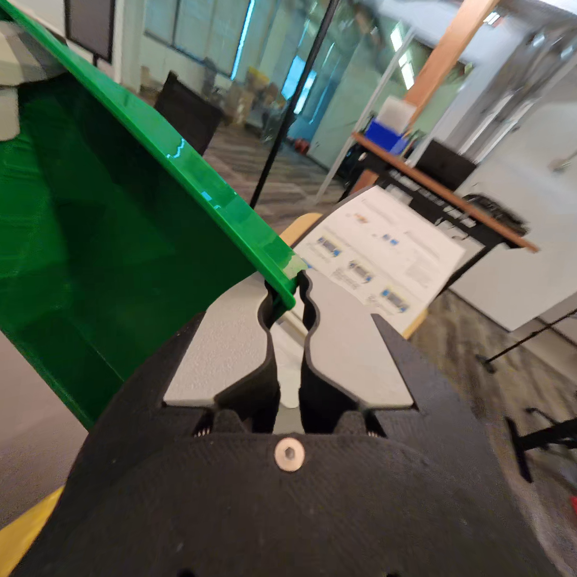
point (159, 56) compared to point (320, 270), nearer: point (320, 270)
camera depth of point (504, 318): 3932 millimeters
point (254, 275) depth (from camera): 115 millimeters
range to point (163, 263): 207 millimeters
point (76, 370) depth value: 221 millimeters
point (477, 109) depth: 3293 millimeters
